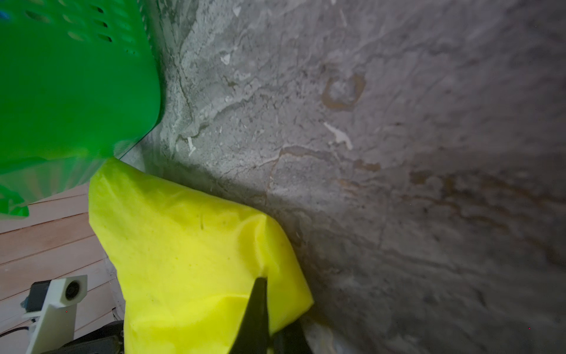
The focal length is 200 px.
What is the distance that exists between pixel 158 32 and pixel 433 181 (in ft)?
0.586

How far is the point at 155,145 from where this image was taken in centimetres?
17.9

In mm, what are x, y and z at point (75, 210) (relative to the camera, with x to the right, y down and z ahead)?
(-554, 91, 550)

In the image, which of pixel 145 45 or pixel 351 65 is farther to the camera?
pixel 145 45

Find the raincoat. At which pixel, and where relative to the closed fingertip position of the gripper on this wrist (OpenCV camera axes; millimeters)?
(189, 254), offset (-50, -7, 22)

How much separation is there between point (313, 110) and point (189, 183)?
0.366 ft

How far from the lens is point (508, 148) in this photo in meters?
0.047

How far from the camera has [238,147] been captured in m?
0.107

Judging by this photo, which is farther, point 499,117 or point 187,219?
point 187,219

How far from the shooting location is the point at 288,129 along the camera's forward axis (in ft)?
0.280

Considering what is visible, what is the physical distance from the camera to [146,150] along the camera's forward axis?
0.636 ft

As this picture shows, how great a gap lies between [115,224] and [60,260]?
1.892 ft

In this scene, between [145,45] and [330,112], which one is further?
[145,45]

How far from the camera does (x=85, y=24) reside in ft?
0.362

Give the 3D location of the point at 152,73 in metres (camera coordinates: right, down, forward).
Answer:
(-0.087, -0.068, 0.141)

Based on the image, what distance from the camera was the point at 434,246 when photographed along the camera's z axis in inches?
2.34

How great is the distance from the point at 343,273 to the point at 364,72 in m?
0.070

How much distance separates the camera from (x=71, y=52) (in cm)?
10.6
